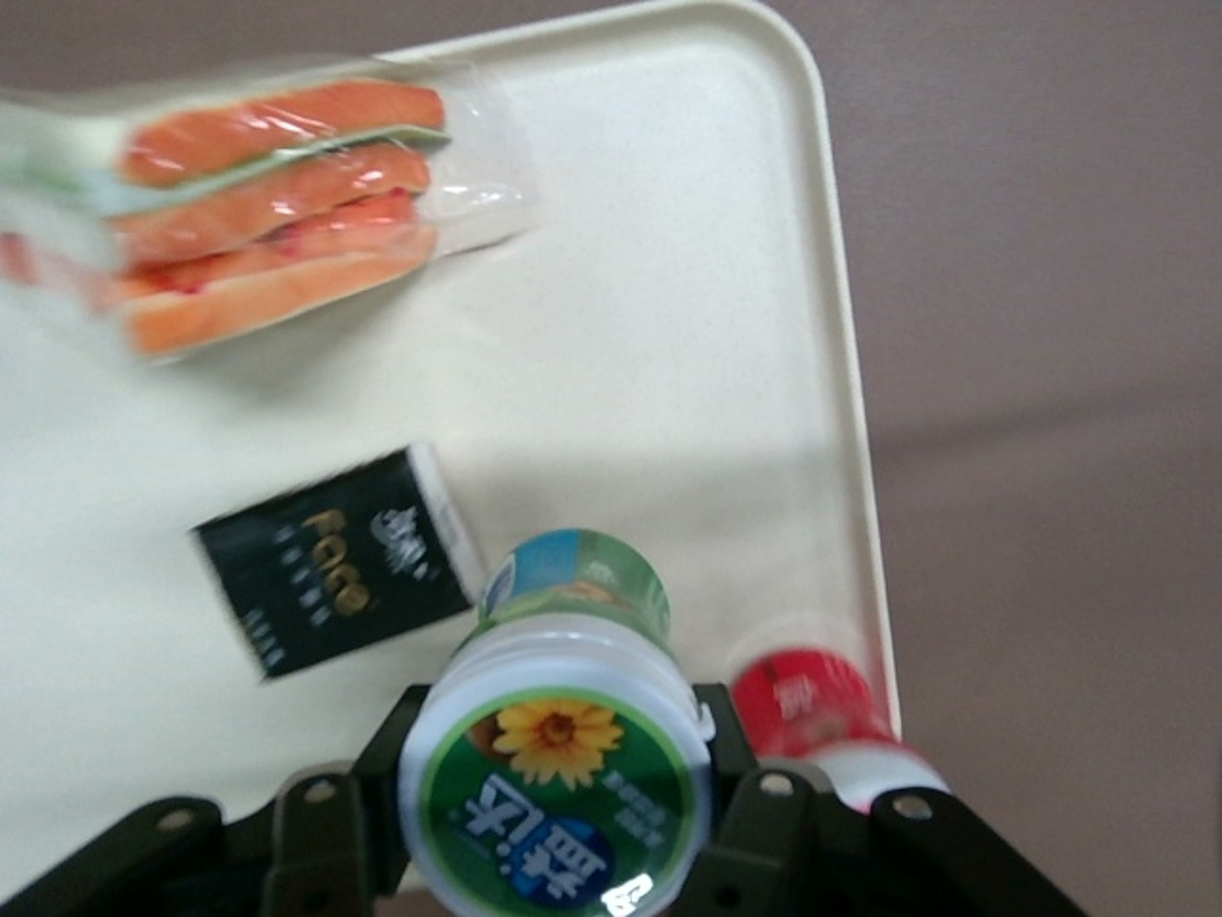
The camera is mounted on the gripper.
1. Say someone nudges the red-lidded bottle at pixel <814, 707> straight away from the middle of the picture. Would it slide right or left?
(A) left
(B) right
B
2. After exchanging the positions of the green gum and the red-lidded bottle at pixel <814, 707>, would the camera see the red-lidded bottle at pixel <814, 707> as the more distant of the two?
(A) yes
(B) no
B
3. Suppose I flip the picture like a mirror. Where does the black packet at pixel <335, 566> land relative to the green gum: left or right?
(A) right
(B) left
A
4. Suppose wrapping paper unrolled sideways across the frame reached the green gum first and the red-lidded bottle at pixel <814, 707> second. Which edge, left or right, did it start at?
(A) right
(B) left
B
5. If the green gum gets picked up only if it is not closer to the camera than the black packet at pixel <335, 566>, does the green gum get picked up?
(A) no
(B) yes
A
